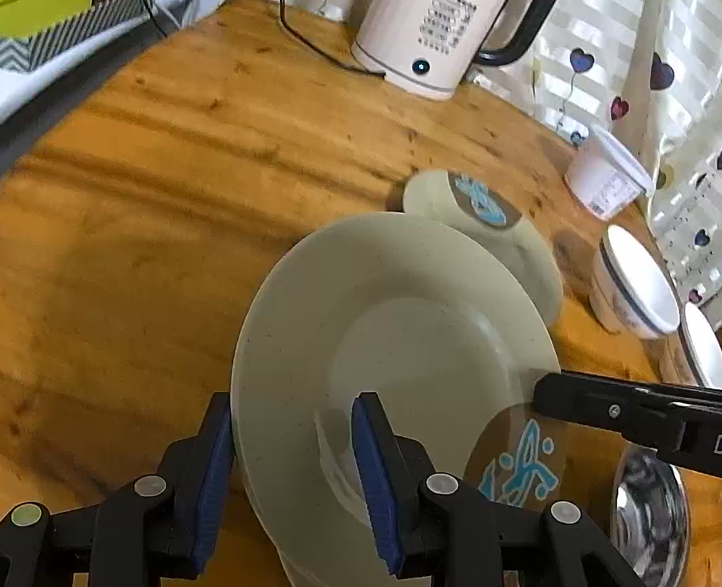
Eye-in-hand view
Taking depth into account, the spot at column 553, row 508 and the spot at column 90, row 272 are 22 cm apart.
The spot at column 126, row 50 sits 39 cm from the camera.
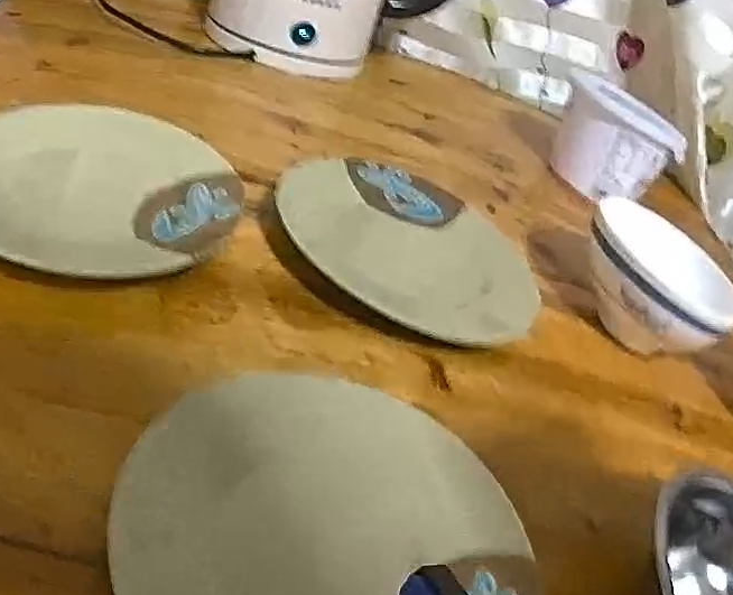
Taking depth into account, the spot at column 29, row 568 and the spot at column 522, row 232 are 39 cm apart.
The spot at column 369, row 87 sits 59 cm from the camera.
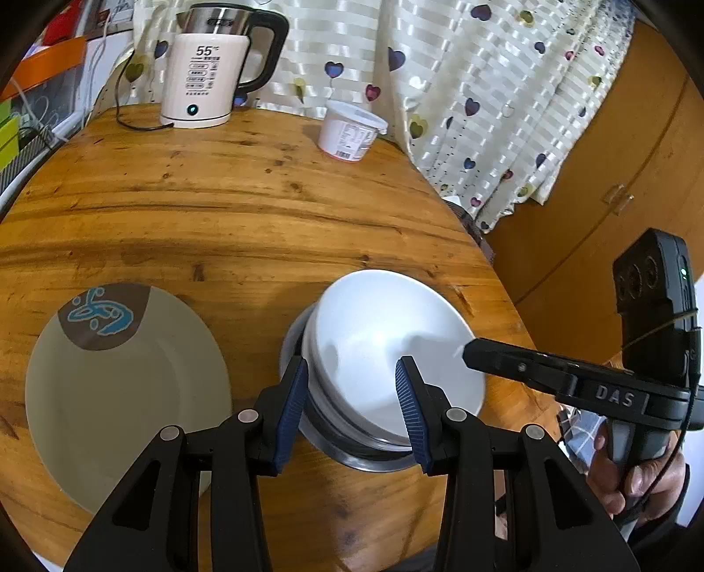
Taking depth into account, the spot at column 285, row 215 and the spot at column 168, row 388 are 22 cm apart.
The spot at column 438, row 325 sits 18 cm from the camera.
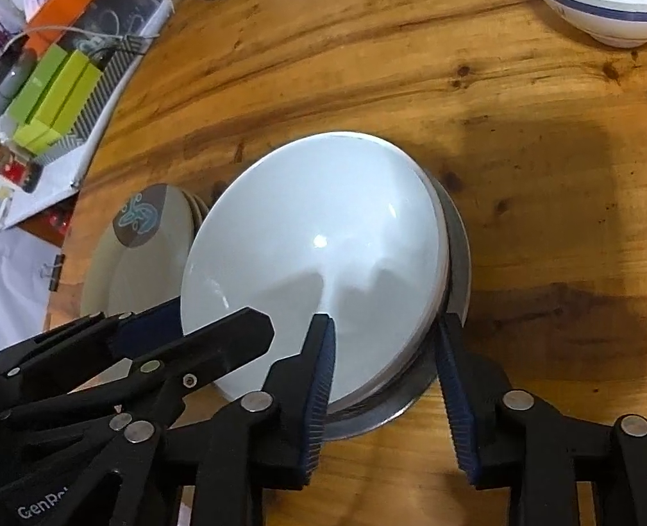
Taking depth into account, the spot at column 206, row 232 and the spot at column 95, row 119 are 56 cm apart.
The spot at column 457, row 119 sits 20 cm from the camera.
